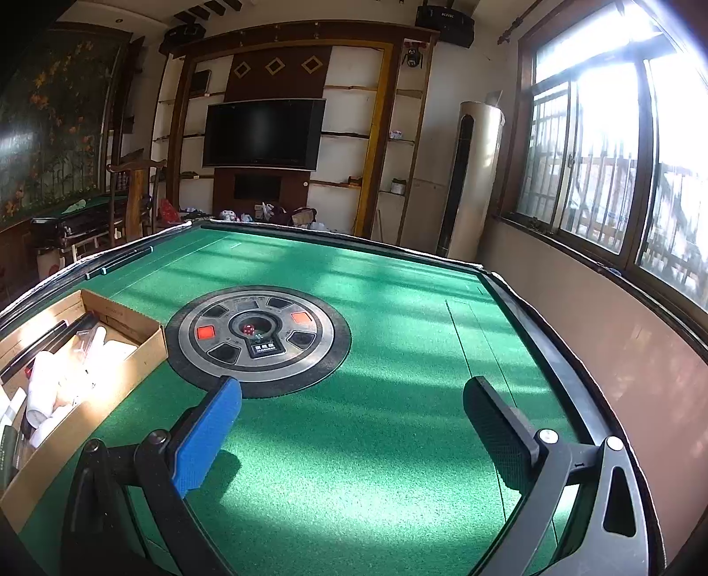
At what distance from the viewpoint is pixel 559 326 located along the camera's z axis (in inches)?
40.23

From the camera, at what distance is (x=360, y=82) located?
6.211 feet

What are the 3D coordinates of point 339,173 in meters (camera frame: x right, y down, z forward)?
(-0.124, -1.135, 2.299)

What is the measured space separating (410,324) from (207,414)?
331 millimetres

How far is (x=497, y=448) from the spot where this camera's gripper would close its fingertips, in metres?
0.076

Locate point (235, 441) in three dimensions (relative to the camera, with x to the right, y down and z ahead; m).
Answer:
(-0.090, 0.109, 0.175)

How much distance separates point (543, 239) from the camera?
1.265 meters

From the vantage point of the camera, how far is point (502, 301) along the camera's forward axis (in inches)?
19.66

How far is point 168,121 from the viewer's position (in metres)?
2.069

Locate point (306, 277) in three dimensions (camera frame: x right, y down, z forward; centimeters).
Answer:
(-8.2, -3.7, 47.8)

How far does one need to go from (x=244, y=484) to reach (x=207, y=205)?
305.4 cm

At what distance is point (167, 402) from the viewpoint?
0.614 feet

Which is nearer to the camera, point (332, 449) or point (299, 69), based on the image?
point (332, 449)

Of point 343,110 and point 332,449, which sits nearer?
point 332,449

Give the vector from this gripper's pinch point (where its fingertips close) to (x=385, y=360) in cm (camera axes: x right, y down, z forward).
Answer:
(3.6, 3.3, 17.2)

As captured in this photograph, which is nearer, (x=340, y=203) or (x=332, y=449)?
(x=332, y=449)

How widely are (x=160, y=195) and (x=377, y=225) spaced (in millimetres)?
2523

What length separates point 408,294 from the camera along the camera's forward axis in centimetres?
47.6

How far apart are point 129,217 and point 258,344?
1.478 m

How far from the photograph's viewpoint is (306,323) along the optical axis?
0.342m

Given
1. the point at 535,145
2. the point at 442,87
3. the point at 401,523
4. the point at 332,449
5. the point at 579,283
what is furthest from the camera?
the point at 442,87

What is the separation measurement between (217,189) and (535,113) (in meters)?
3.071

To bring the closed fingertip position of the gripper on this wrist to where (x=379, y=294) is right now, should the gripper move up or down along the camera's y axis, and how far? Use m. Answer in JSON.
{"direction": "up", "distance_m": 0.043}

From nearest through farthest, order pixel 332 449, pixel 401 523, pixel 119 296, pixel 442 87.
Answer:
pixel 401 523
pixel 332 449
pixel 119 296
pixel 442 87

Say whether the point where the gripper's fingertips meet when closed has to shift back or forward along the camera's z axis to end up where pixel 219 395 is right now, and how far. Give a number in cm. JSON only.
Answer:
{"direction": "back", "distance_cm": 3.8}

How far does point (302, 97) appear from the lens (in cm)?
199.8

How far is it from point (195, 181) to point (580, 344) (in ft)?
11.402
